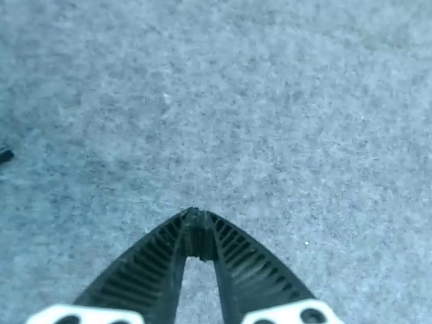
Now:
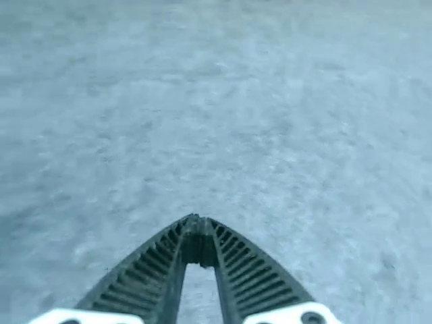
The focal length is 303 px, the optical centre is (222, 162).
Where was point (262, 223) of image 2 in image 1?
[391, 284]
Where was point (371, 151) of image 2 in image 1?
out of view
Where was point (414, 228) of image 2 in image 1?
out of view
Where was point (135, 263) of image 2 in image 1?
on the gripper
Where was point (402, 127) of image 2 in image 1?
out of view
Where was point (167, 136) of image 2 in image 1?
[310, 132]
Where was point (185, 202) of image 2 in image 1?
[307, 226]
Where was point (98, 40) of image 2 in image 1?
out of view
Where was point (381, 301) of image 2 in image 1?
out of view
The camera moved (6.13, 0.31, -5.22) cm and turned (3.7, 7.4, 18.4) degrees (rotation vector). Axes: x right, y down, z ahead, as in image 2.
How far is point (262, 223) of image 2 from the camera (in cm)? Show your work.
Same point in image 1: (391, 284)
Lens distortion: small
With the camera's turn undone = (391, 284) rotated by (-3.7, -7.4, -18.4) degrees = (377, 246)
Shift in x = 377 − 262 = 115 px
Pixels from centre = 377 − 222 = 155 px
Depth = (focal length × move right − pixels from centre × move ahead) / shift = (303 × 6.13 − 155 × (-5.22)) / 115 = (1857.39 − (-809.1)) / 115 = 2666.49 / 115 = 23.2 cm
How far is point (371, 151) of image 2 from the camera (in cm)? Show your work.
Same point in image 1: out of view, so can't triangulate
Depth ≈ 27.9 cm
